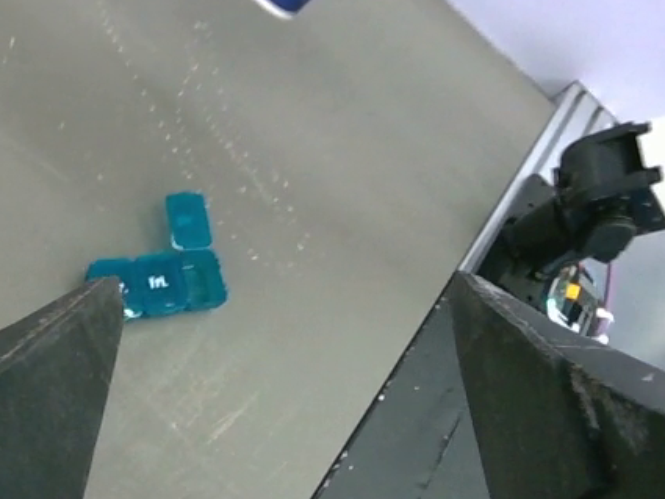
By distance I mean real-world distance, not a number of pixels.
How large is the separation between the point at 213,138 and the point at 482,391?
1.275ft

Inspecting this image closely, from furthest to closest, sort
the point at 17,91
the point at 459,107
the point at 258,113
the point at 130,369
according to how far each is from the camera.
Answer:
the point at 459,107 > the point at 258,113 > the point at 17,91 > the point at 130,369

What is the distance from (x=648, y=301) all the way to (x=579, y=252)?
19.8cm

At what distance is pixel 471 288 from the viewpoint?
14.0 centimetres

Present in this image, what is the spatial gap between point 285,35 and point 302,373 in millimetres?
322

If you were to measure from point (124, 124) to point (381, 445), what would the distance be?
29.8 centimetres

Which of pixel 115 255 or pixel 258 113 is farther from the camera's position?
pixel 258 113

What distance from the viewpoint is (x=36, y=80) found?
1.378 feet

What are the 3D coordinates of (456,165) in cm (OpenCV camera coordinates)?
(12.1, -8.4, 61.5)

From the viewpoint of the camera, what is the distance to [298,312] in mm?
454

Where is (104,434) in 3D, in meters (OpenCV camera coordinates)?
(-0.134, 0.108, 0.353)

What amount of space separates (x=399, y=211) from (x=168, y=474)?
29.5 cm

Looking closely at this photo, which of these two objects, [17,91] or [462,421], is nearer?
[17,91]

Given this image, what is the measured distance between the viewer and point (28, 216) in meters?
0.380

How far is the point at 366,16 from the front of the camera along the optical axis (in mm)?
647

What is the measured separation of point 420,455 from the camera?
1.486ft

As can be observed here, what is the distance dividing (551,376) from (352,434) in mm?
357

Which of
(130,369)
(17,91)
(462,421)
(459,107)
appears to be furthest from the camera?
(459,107)

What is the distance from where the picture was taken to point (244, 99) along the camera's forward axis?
51.3 cm

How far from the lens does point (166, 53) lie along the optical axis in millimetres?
491

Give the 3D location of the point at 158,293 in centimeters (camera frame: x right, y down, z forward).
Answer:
(-10.9, 2.7, 37.9)

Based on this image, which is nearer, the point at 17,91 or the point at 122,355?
the point at 122,355

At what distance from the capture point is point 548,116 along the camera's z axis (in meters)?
0.741
